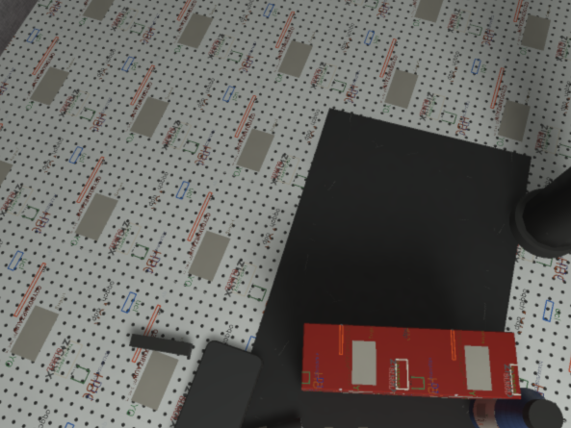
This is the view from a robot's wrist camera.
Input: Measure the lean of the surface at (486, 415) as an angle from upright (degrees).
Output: 0 deg
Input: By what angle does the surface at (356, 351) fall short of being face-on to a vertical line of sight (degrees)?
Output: 0 deg
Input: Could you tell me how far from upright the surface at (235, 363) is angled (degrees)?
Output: 90 deg
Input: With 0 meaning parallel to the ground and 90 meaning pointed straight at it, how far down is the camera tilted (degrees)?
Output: 67 deg
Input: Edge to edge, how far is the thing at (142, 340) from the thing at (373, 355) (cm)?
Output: 13.4 cm
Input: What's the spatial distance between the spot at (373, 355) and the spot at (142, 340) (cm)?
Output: 28.7 cm
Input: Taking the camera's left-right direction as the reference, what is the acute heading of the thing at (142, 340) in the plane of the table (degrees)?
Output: 10 deg
